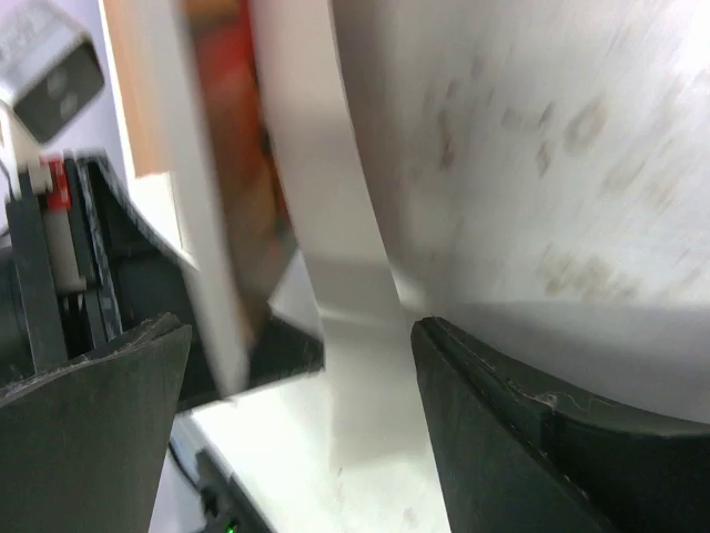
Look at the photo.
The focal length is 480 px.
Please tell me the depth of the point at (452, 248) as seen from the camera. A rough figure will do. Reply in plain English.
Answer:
Estimated at 14cm.
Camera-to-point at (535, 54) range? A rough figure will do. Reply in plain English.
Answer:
I'd estimate 11cm.
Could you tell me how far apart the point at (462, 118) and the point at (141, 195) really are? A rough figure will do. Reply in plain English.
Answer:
39cm
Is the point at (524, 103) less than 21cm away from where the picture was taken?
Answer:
Yep
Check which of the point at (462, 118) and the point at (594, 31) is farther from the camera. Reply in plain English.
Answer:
The point at (462, 118) is more distant.
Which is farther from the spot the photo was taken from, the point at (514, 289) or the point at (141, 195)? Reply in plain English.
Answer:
I think the point at (141, 195).
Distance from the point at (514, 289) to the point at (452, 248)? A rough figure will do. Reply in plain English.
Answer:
About 2cm.
